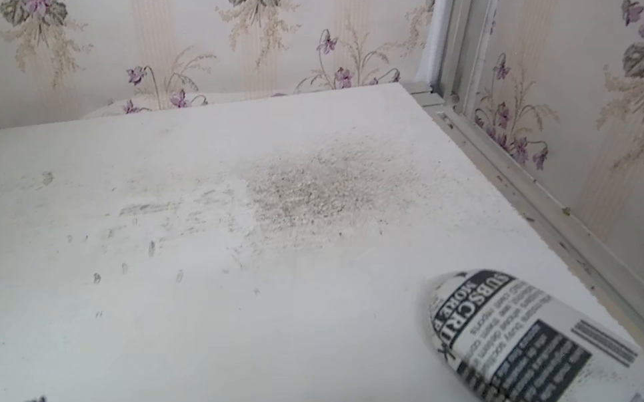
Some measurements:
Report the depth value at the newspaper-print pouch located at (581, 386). Roughly 212 millimetres
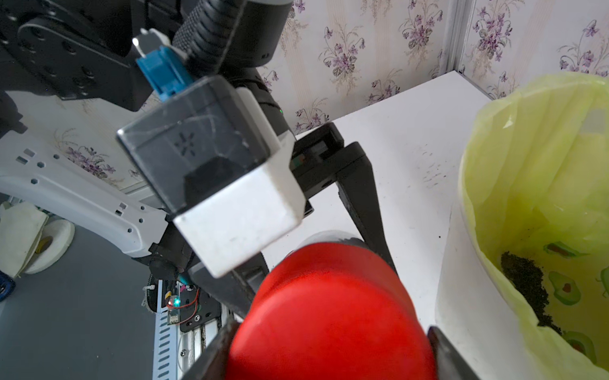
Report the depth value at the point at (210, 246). Roughly 82 millimetres
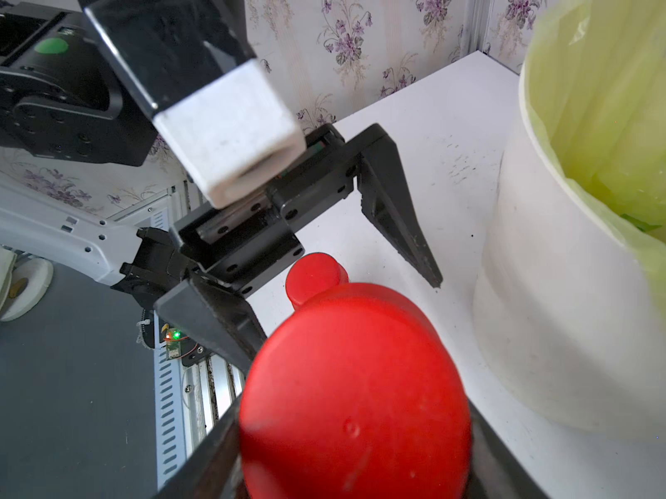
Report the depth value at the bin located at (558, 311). Roughly 144 millimetres
